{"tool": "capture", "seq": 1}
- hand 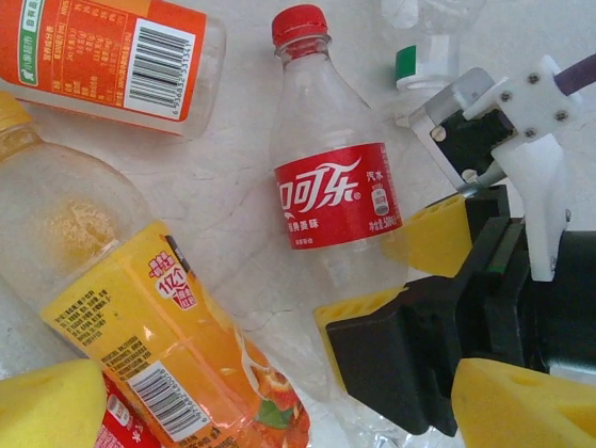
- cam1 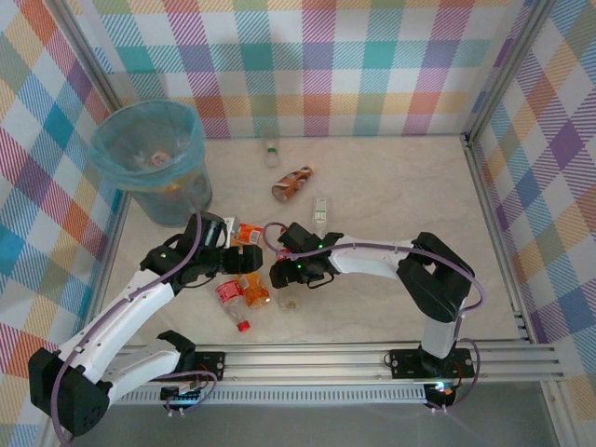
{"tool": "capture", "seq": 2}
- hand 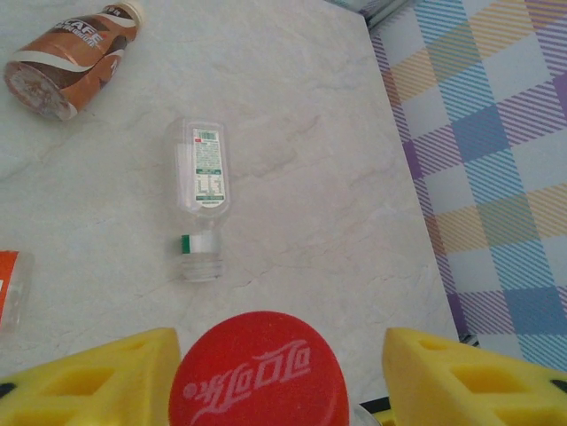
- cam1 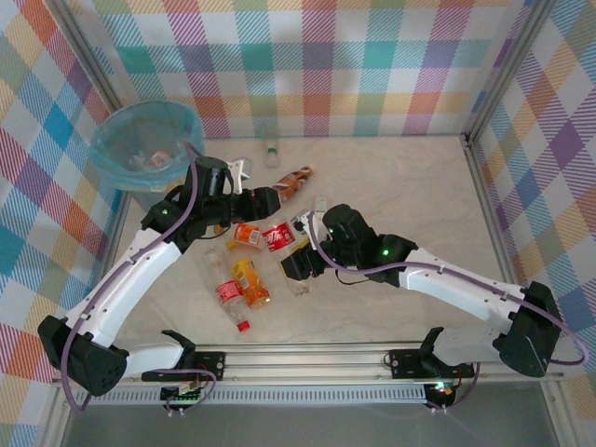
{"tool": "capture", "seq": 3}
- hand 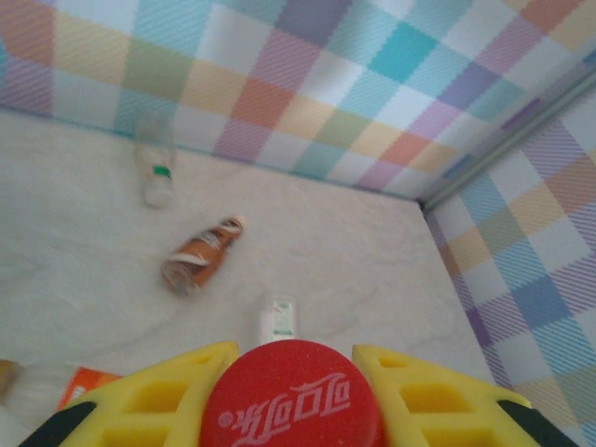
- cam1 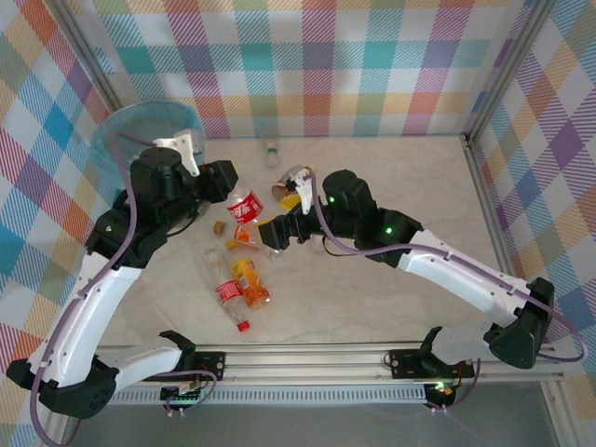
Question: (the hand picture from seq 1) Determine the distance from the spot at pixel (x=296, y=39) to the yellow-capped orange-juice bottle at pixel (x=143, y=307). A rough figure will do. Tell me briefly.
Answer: Roughly 16 cm.

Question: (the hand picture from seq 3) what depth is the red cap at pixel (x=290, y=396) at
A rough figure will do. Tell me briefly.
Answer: Roughly 7 cm.

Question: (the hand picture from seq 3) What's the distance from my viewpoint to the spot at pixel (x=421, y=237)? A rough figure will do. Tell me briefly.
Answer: About 88 cm.

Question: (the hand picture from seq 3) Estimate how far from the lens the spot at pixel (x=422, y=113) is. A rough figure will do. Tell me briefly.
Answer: About 72 cm from the camera.

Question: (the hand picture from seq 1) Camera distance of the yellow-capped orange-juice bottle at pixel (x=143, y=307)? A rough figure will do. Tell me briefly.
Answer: 16 cm, roughly.

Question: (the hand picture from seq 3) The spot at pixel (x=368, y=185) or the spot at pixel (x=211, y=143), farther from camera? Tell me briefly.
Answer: The spot at pixel (x=368, y=185) is the farther one.

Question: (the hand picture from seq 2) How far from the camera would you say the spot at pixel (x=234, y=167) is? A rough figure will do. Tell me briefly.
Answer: About 44 cm.

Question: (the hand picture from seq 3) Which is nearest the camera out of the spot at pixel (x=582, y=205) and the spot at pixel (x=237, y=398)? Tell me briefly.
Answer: The spot at pixel (x=237, y=398) is closer.

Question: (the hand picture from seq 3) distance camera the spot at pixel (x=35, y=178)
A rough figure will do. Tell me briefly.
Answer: Roughly 49 cm.

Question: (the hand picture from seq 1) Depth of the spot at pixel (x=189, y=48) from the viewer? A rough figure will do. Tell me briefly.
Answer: Approximately 17 cm.

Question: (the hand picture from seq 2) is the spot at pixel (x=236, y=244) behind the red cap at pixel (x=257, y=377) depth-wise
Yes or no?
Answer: yes

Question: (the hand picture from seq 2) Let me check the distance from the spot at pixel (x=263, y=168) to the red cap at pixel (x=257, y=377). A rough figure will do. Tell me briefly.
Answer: Roughly 41 cm in a straight line.

